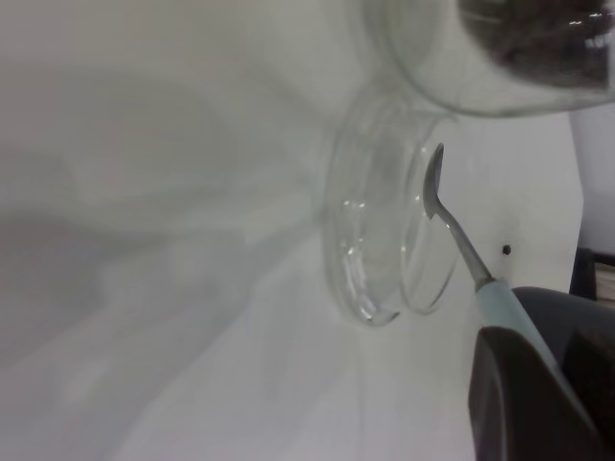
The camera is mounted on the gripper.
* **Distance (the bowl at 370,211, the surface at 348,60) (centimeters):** 5.9
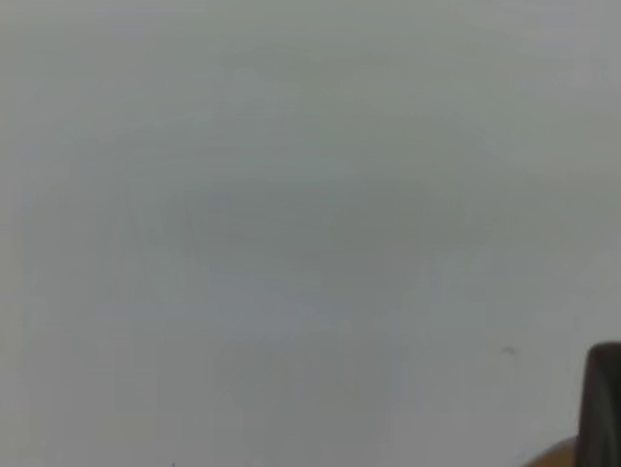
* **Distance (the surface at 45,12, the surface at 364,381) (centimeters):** 25.3
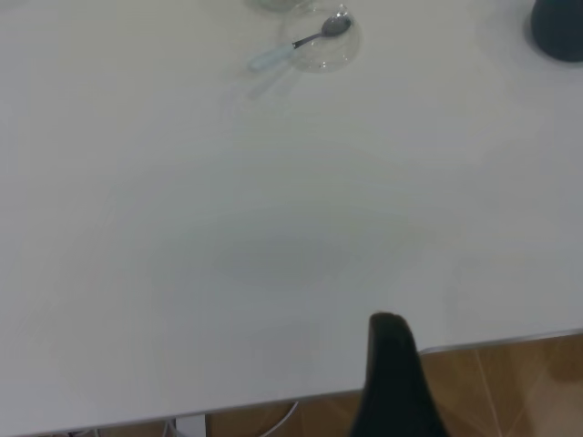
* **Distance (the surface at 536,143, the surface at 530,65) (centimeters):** 9.8
